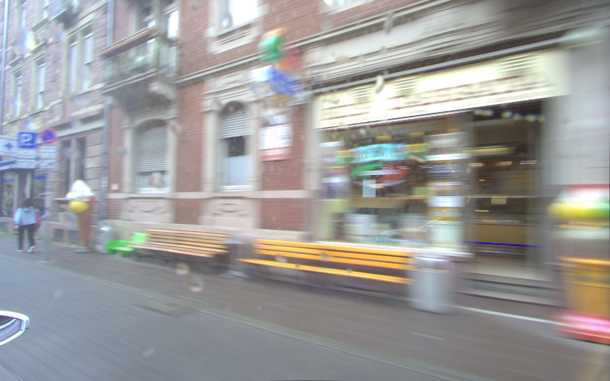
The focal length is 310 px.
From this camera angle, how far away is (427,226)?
5409mm

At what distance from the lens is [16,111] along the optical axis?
1471 centimetres

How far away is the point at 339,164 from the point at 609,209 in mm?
3985

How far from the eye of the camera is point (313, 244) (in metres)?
5.61

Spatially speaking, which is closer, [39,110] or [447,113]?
[447,113]

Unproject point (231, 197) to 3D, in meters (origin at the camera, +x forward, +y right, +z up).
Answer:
(6.96, -1.65, -0.03)

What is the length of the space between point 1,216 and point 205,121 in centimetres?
1410

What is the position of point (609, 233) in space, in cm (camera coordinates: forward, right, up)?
(330, 322, -37)

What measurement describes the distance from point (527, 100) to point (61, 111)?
14267mm

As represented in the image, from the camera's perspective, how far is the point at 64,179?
11408mm

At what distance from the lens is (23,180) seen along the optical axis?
45.6ft

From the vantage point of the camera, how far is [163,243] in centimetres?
764

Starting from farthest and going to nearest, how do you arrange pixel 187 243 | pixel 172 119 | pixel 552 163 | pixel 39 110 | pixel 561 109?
pixel 39 110 > pixel 172 119 > pixel 187 243 > pixel 552 163 > pixel 561 109

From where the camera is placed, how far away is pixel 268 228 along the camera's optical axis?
21.0 feet

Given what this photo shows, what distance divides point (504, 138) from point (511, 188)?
2.26m

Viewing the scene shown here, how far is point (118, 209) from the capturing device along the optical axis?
9.46 metres

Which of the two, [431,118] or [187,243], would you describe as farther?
[187,243]

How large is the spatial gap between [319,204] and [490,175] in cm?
432

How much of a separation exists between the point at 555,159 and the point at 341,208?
11.2 feet

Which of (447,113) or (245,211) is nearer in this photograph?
(447,113)

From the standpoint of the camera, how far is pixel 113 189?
378 inches

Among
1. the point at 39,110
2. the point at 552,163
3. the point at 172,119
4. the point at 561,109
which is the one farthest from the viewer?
the point at 39,110

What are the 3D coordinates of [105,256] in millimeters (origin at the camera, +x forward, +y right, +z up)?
(8572, -5506, -1576)
